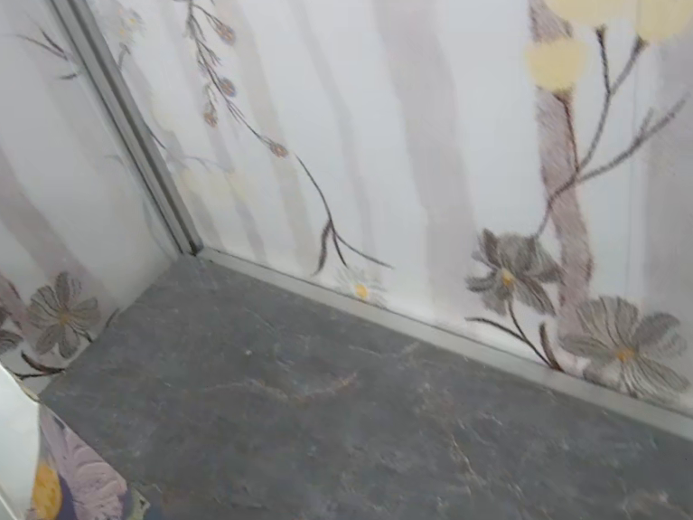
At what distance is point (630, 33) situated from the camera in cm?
40.5

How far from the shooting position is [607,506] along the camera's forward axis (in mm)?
490

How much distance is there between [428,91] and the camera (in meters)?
0.52

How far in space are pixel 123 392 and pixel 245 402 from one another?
6.48 inches

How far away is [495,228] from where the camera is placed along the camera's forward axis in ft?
1.84

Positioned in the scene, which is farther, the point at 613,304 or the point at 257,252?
the point at 257,252

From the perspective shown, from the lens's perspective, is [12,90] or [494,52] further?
[12,90]

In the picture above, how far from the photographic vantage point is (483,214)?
1.843 ft

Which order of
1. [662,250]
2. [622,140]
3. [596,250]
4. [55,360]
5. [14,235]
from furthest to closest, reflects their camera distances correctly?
1. [55,360]
2. [14,235]
3. [596,250]
4. [662,250]
5. [622,140]

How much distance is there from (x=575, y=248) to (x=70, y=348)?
2.108 ft

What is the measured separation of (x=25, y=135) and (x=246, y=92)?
289 millimetres

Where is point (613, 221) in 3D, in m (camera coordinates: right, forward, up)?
(0.195, 0.491, 0.027)

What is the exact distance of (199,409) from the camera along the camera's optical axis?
2.138ft

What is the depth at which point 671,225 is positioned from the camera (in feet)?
1.53

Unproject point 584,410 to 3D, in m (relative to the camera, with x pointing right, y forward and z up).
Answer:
(0.197, 0.553, -0.120)

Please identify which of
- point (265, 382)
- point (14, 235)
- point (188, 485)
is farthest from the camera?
point (14, 235)

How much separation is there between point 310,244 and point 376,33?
291 millimetres

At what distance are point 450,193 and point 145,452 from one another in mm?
397

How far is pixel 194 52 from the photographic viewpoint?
0.65 m

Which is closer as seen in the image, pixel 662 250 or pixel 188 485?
pixel 662 250

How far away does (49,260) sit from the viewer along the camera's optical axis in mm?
758

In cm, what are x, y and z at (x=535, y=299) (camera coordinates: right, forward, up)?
(16.6, 58.3, -3.4)

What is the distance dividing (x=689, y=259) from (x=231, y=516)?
41.9cm
